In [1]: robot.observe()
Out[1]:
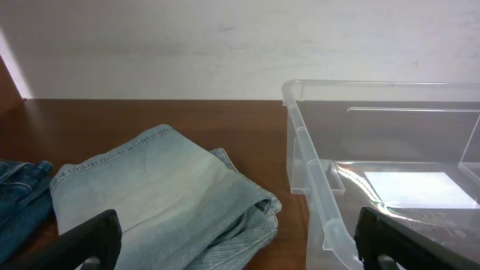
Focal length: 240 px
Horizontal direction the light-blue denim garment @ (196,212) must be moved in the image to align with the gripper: right.
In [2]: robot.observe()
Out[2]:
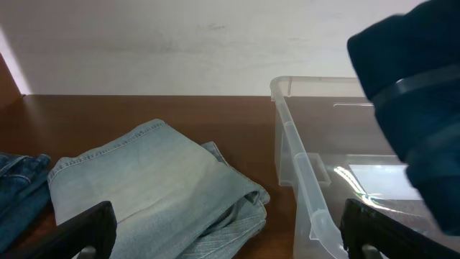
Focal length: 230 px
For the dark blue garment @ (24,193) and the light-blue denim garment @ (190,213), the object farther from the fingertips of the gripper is the dark blue garment.
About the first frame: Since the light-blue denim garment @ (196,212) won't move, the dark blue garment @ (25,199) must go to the right in the image to meet it.
